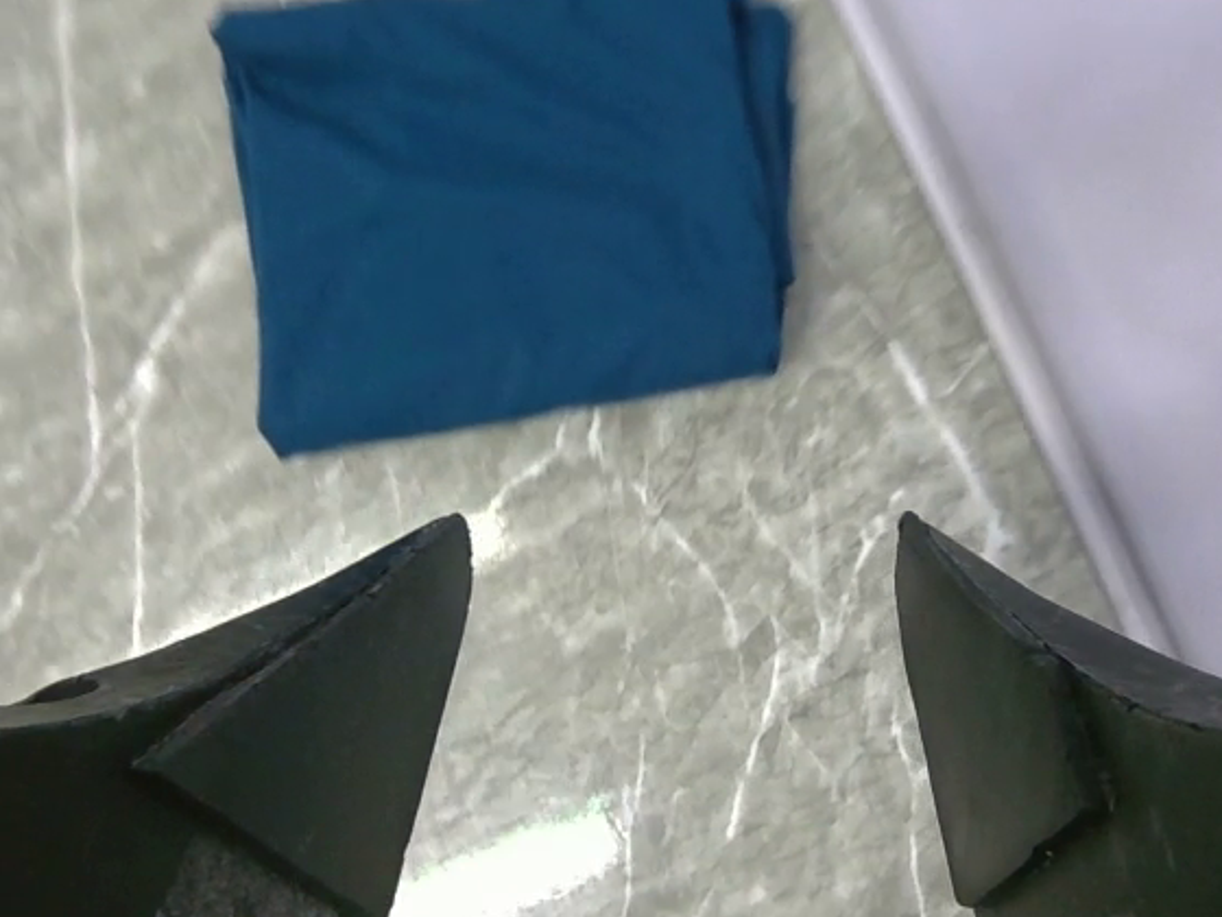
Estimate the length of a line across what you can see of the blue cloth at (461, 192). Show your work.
Actual size ≈ 24.3 cm
Edge pixels: (250, 229), (790, 135)
Size in pixels = √((790 - 250)² + (229 - 135)²) = 548 px
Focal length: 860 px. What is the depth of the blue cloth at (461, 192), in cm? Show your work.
Depth = focal length · actual size / size in pixels = 860 · 24.3 / 548 = 38.1 cm
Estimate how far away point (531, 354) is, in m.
0.361
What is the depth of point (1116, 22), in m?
0.395
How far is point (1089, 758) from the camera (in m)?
0.073
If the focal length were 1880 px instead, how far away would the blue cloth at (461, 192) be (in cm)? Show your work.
Depth = focal length · actual size / size in pixels = 1880 · 24.3 / 548 = 83.4 cm
